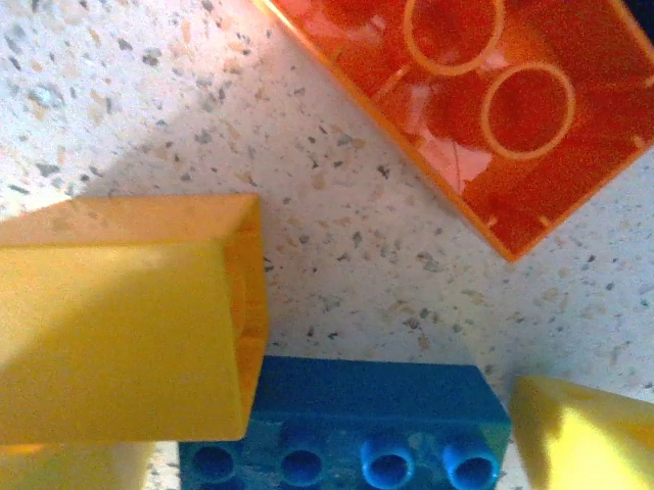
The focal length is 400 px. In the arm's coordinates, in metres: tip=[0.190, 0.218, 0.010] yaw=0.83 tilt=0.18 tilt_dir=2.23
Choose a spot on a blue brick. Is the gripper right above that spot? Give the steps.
Blue brick: at (358, 408)
Where the gripper would land: (334, 397)
Error right in the image ≈ 0.004 m
Error up in the image ≈ 0.005 m (as if seen from straight overhead; perspective puts the point's pixel below the landing spot)
Image right, in the arm's axes = (cos(yaw), sin(yaw)) = (cos(0.83), sin(0.83)) = (0.675, 0.738)
Image up, in the arm's axes = (-sin(yaw), cos(yaw)) = (-0.738, 0.675)
Move = error right × image right + error up × image up = 0.004 × (0.675, 0.738) + 0.005 × (-0.738, 0.675) = (-0.001, 0.006) m
Goal = tip + move = (0.190, 0.218) + (-0.001, 0.006) = (0.189, 0.224) m
Length of the move = √((-0.001)² + 0.006²) = 0.006 m
Lined up (within 0.02 m)? 0.006 < 0.02, so yes
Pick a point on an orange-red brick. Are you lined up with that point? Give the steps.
Orange-red brick: at (460, 112)
Where the gripper would land: (334, 397)
Error right in the image ≈ 0.021 m
Error up in the image ≈ 0.061 m
Image right, in the arm's axes = (cos(yaw), sin(yaw)) = (cos(0.83), sin(0.83)) = (0.675, 0.738)
Image up, in the arm's axes = (-sin(yaw), cos(yaw)) = (-0.738, 0.675)
Move = error right × image right + error up × image up = 0.021 × (0.675, 0.738) + 0.061 × (-0.738, 0.675) = (-0.031, 0.057) m
Goal = tip + move = (0.190, 0.218) + (-0.031, 0.057) = (0.159, 0.275) m
Length of the move = √((-0.031)² + 0.057²) = 0.065 m
Lined up (within 0.02 m)? 0.065 ≥ 0.02, so no
